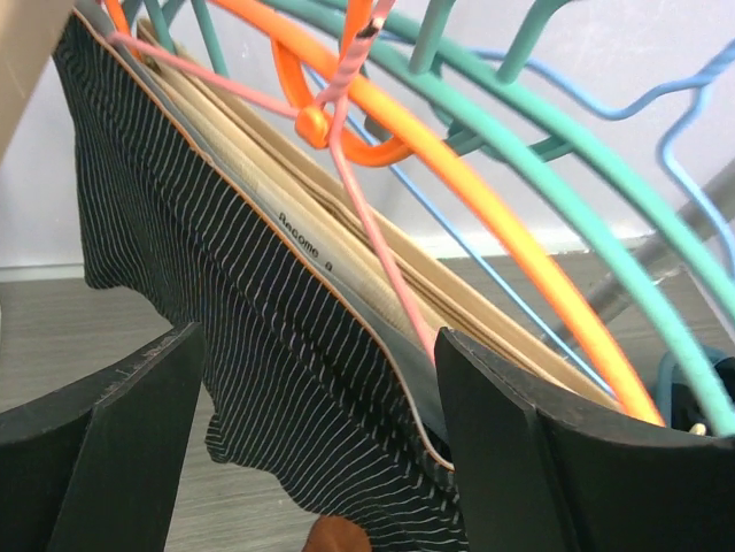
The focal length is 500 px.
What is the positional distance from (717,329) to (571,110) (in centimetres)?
46.5

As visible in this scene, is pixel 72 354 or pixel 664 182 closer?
pixel 72 354

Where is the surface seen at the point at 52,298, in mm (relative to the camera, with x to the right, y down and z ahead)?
(-374, 27, 556)

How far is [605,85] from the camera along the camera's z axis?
57.4 centimetres

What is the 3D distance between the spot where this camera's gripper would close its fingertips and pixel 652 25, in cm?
55.4

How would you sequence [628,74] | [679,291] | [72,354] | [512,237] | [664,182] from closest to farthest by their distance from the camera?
[512,237]
[72,354]
[628,74]
[664,182]
[679,291]

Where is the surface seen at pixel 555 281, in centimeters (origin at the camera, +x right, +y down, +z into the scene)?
(5.1, 0.1, 13.9)

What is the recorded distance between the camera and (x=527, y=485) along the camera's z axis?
3.35 inches

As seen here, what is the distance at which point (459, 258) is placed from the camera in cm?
75.4

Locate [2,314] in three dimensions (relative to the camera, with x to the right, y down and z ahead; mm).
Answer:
(-417, 44, 529)

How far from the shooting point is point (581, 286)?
0.79m

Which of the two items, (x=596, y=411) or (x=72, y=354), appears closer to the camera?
(x=596, y=411)

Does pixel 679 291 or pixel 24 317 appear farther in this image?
pixel 679 291

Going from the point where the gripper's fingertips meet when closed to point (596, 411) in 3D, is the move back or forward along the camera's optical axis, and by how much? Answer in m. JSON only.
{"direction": "back", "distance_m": 0.060}

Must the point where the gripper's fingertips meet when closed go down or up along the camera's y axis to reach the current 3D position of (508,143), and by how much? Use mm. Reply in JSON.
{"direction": "up", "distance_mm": 59}

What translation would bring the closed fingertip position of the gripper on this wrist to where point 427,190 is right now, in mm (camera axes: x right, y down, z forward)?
(92, -129, 504)

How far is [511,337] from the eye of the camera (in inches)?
6.35

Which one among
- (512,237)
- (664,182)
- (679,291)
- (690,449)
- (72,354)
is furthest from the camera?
(679,291)

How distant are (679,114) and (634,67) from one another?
5.27 inches

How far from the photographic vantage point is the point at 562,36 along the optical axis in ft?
1.65

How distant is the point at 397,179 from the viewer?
62.0 centimetres

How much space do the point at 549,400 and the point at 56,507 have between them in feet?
0.27

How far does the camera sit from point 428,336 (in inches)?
6.32

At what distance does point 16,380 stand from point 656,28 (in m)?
0.76

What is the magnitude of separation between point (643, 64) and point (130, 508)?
0.65 metres

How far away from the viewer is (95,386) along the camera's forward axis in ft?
0.30
